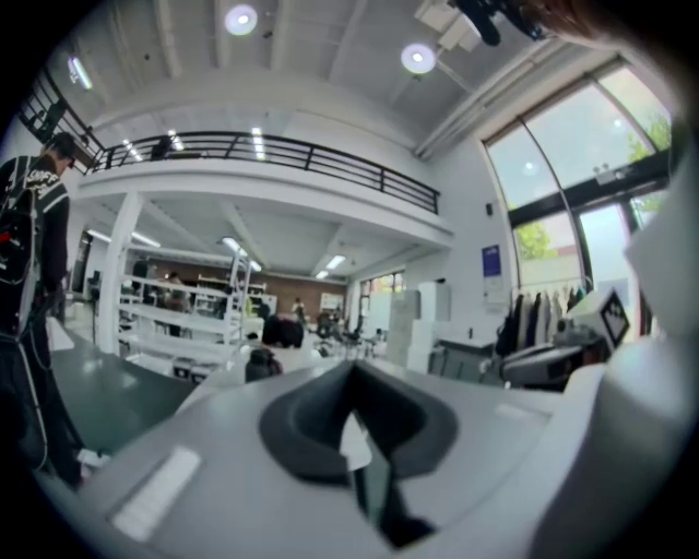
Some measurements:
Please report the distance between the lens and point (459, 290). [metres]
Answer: 2.550 metres
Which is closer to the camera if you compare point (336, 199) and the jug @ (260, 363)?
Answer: the jug @ (260, 363)
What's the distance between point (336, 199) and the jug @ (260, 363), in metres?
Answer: 2.079 metres
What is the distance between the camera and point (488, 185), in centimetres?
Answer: 202.6 centimetres
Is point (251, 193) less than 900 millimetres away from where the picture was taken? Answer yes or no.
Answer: no
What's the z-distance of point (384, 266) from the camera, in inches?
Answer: 189.2 inches
